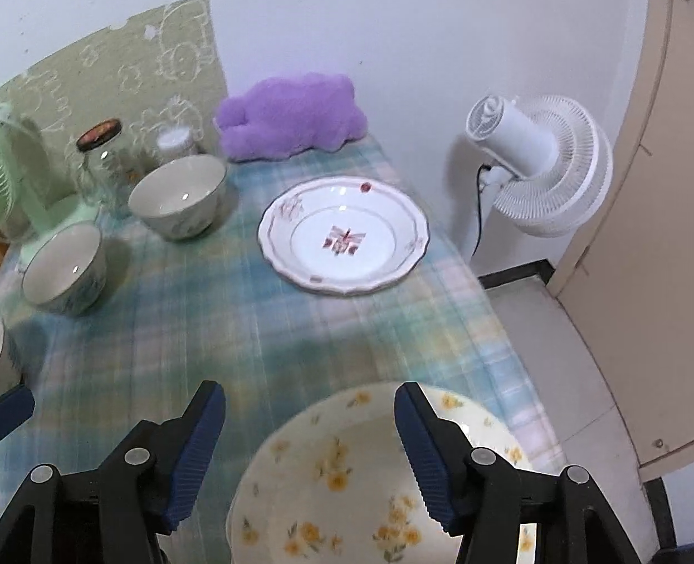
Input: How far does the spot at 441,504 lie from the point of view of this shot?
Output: 6.8 cm.
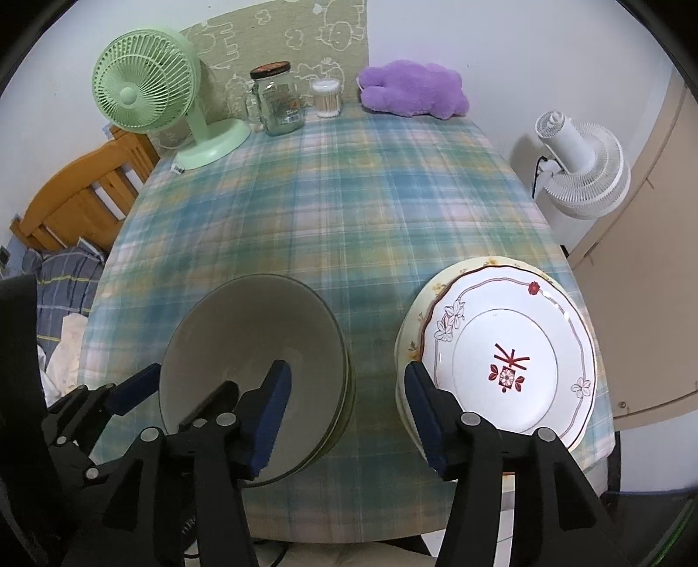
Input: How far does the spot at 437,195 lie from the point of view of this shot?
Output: 32.7 cm.
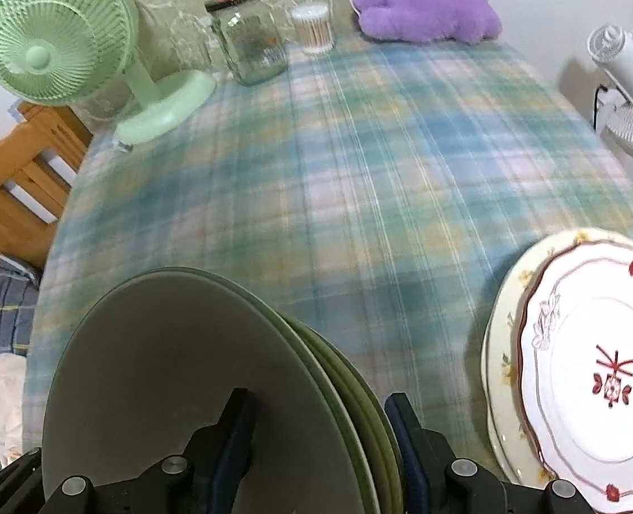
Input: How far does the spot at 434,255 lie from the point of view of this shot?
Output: 25.4 cm.
